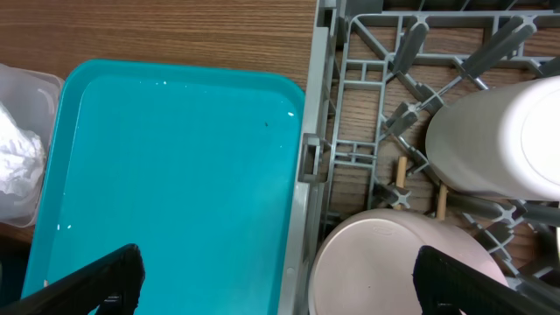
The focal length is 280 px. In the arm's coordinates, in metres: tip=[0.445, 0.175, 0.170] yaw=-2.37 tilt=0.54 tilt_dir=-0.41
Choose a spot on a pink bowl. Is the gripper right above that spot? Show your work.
Pink bowl: pixel (395, 257)
Spot straight below the gripper: (306, 223)
Offset right in the image ≈ 0.050 m
Offset up in the image ≈ -0.018 m
Image right, in the arm's axes = (cos(yaw), sin(yaw)) = (cos(-2.37), sin(-2.37)) = (-0.717, -0.697)
Image up, in the arm's axes = (-sin(yaw), cos(yaw)) = (0.697, -0.717)
Move = offset right · image right + offset up · image up = 0.050 · (-0.717, -0.697) + (-0.018) · (0.697, -0.717) = (-0.048, -0.022) m
Goal = tip + move = (0.445, 0.175) + (-0.048, -0.022) = (0.397, 0.153) m
Length of the move = √((-0.048)² + (-0.022)²) = 0.053 m
Lined up (within 0.02 m)? 0.053 ≥ 0.02, so no
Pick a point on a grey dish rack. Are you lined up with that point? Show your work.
Grey dish rack: pixel (312, 104)
Spot straight below the gripper: (306, 223)
Offset right in the image ≈ 0.005 m
Offset up in the image ≈ 0.071 m
Image right, in the arm's axes = (cos(yaw), sin(yaw)) = (cos(-2.37), sin(-2.37)) = (-0.717, -0.697)
Image up, in the arm's axes = (-sin(yaw), cos(yaw)) = (0.697, -0.717)
Move = offset right · image right + offset up · image up = 0.005 · (-0.717, -0.697) + 0.071 · (0.697, -0.717) = (0.046, -0.054) m
Goal = tip + move = (0.445, 0.175) + (0.046, -0.054) = (0.491, 0.121) m
Length of the move = √(0.046² + (-0.054)²) = 0.071 m
Lined up (within 0.02 m)? 0.071 ≥ 0.02, so no
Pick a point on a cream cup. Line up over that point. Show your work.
Cream cup: pixel (502, 139)
Spot straight below the gripper: (306, 223)
Offset right in the image ≈ 0.096 m
Offset up in the image ≈ 0.046 m
Image right, in the arm's axes = (cos(yaw), sin(yaw)) = (cos(-2.37), sin(-2.37)) = (-0.717, -0.697)
Image up, in the arm's axes = (-sin(yaw), cos(yaw)) = (0.697, -0.717)
Move = offset right · image right + offset up · image up = 0.096 · (-0.717, -0.697) + 0.046 · (0.697, -0.717) = (-0.037, -0.100) m
Goal = tip + move = (0.445, 0.175) + (-0.037, -0.100) = (0.408, 0.075) m
Length of the move = √((-0.037)² + (-0.100)²) = 0.107 m
Already lined up (within 0.02 m)? 0.107 ≥ 0.02, so no
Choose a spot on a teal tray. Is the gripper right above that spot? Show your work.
Teal tray: pixel (175, 175)
Spot straight below the gripper: (306, 223)
Offset right in the image ≈ -0.154 m
Offset up in the image ≈ 0.028 m
Image right, in the arm's axes = (cos(yaw), sin(yaw)) = (cos(-2.37), sin(-2.37)) = (-0.717, -0.697)
Image up, in the arm's axes = (-sin(yaw), cos(yaw)) = (0.697, -0.717)
Move = offset right · image right + offset up · image up = -0.154 · (-0.717, -0.697) + 0.028 · (0.697, -0.717) = (0.130, 0.087) m
Goal = tip + move = (0.445, 0.175) + (0.130, 0.087) = (0.575, 0.262) m
Length of the move = √(0.130² + 0.087²) = 0.156 m
Lined up (within 0.02 m)? 0.156 ≥ 0.02, so no
